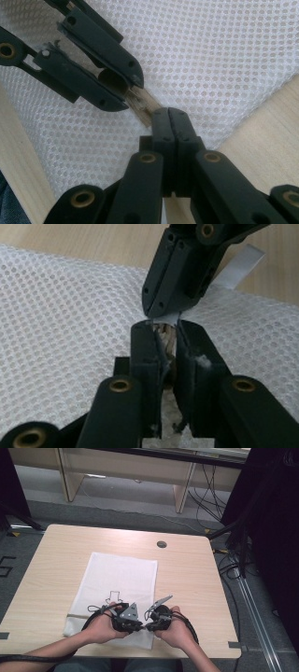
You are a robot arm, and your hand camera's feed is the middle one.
Between the spot at pixel (287, 336) and the spot at pixel (75, 237), the one closer to the camera is the spot at pixel (287, 336).
Between the spot at pixel (95, 268) and the spot at pixel (56, 378), the one closer to the camera is the spot at pixel (56, 378).
From the lens, the white strip at (243, 268) is about 15 centimeters away.
Between the white strip at (243, 268) and the spot at pixel (80, 341), the distance is 10 centimeters.
The distance of the spot at pixel (95, 268) from the spot at pixel (228, 304) is about 7 centimeters.
Looking through the camera, the spot at pixel (228, 304) is about 13 centimeters away.
